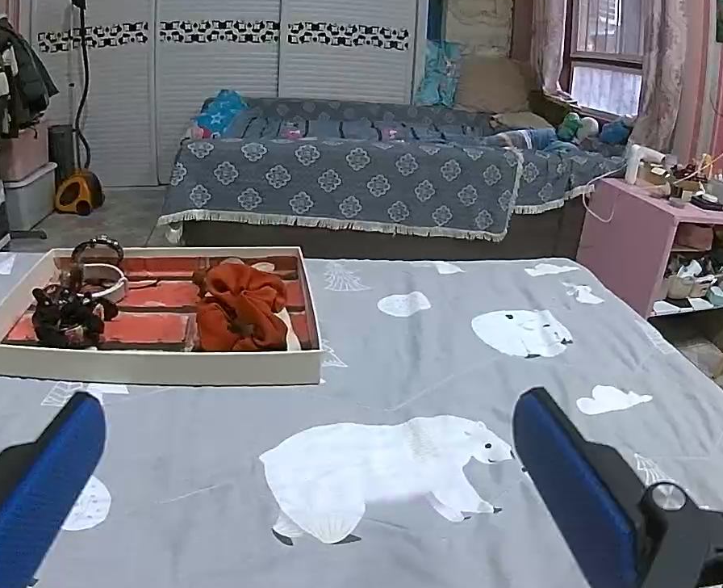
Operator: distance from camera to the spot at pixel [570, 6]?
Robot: 3.01 meters
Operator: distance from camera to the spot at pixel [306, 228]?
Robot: 1.78 meters
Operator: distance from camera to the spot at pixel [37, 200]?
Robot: 2.63 meters
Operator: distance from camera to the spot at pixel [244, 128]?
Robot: 2.68 meters
